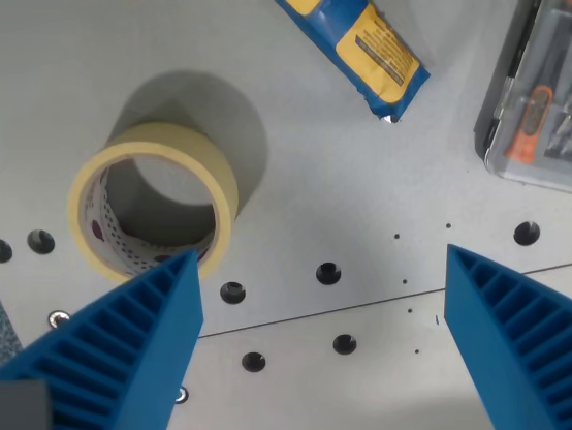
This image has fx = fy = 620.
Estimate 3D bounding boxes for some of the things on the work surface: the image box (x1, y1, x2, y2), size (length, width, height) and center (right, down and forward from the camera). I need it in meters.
beige masking tape roll: [67, 123, 239, 281]; [0.095, 0.089, 0.053]; [-0.079, -0.010, 0.398] m

